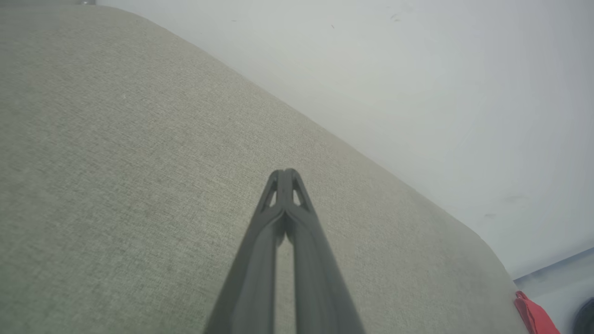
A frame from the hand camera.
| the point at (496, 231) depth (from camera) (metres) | 0.853 |
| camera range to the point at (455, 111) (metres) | 0.616 |
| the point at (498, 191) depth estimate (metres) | 0.750 |
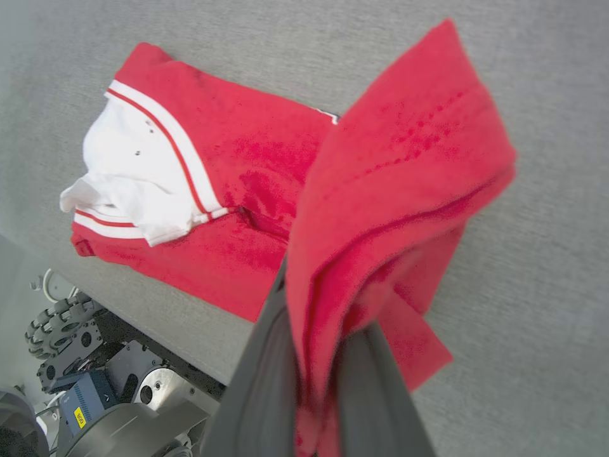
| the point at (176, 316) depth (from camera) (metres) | 0.247 |
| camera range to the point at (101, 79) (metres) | 0.293 |
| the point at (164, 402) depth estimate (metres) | 0.471 |
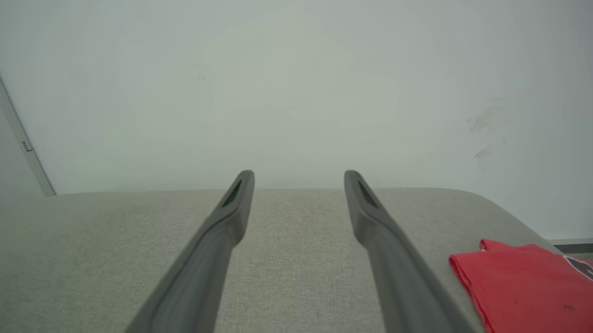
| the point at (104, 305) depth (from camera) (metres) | 0.245 |
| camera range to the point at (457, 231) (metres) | 0.340 |
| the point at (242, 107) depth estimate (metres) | 0.617 |
